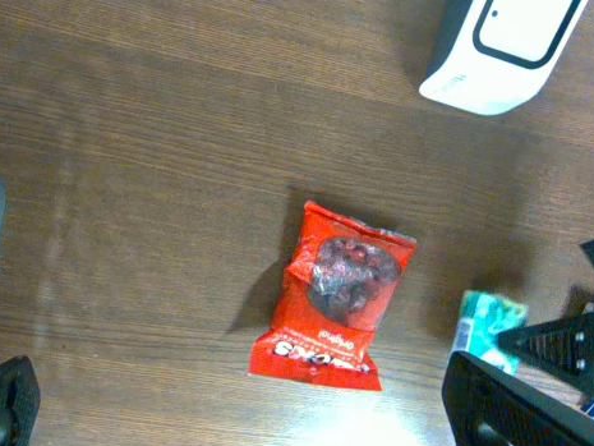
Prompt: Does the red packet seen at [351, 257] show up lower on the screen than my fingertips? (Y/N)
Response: N.

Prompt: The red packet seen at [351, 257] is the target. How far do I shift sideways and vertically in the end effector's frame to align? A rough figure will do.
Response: Move 9 centimeters right and 11 centimeters down.

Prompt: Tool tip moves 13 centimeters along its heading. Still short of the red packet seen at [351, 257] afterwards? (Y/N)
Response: Y

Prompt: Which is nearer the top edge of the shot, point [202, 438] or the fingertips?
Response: The fingertips are nearer the top of the shot than point [202, 438].

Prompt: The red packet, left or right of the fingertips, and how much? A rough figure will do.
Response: For the red packet: 9 centimeters right.

